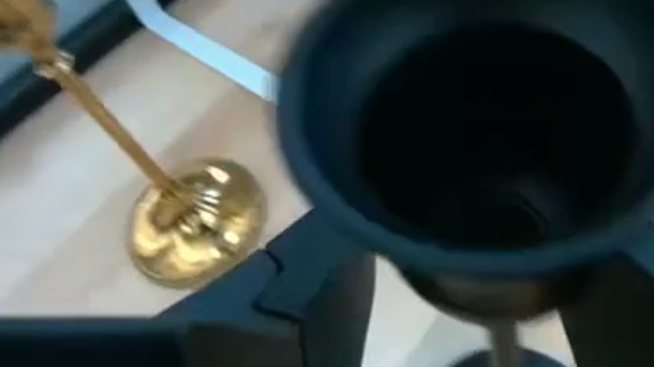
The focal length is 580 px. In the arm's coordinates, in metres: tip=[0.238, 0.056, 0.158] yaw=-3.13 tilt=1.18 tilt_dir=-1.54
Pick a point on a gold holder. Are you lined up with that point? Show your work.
Gold holder: at (199, 208)
Where the gripper would land if lowered vertically: (462, 205)
Error right in the picture ≈ -0.113 m
Error up in the picture ≈ 0.095 m
Picture right, in the arm's axes = (cos(yaw), sin(yaw)) = (cos(-3.13), sin(-3.13)) = (-1.000, -0.012)
Picture up, in the arm's axes = (-sin(yaw), cos(yaw)) = (0.012, -1.000)
Move = error right × picture right + error up × picture up = -0.113 × (-1.000, -0.012) + 0.095 × (0.012, -1.000) = (0.114, -0.094) m
Target = tip + move = (0.238, 0.056) + (0.114, -0.094) = (0.352, -0.038) m
Distance to move = √(0.114² + (-0.094)²) = 0.148 m
Lined up (within 0.02 m)? 0.148 ≥ 0.02, so no
